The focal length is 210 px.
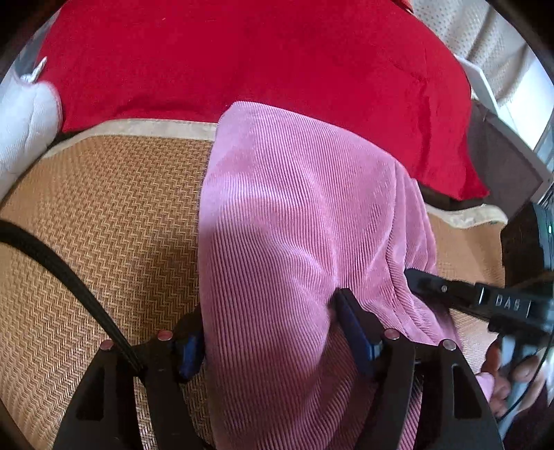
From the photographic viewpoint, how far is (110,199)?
17.6cm

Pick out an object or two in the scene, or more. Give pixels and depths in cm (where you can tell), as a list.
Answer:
- large red plush blanket (242, 62): 27.2 cm
- pink corduroy garment (294, 225): 11.4 cm
- woven straw-coloured mat (103, 221): 16.0 cm
- black cable (69, 277)

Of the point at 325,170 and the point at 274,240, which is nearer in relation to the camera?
the point at 274,240

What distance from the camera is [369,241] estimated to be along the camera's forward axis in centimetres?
13.7

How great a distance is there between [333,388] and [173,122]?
0.372 meters

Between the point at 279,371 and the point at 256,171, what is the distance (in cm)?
10.6

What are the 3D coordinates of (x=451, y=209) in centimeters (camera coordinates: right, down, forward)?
(50.8, -8.3, 46.0)

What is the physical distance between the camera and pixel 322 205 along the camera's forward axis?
129mm

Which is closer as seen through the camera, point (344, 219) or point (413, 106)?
point (344, 219)

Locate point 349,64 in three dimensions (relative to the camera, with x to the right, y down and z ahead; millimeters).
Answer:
(144, -341, 297)

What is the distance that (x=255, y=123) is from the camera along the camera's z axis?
0.442 feet

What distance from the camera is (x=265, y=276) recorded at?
0.095m

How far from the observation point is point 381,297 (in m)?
0.129

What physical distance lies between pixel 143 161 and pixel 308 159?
0.216m

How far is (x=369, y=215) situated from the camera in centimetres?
14.4

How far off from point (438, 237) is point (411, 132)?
0.239 metres

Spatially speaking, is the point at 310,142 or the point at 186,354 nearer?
the point at 186,354

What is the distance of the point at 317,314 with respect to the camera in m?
0.098
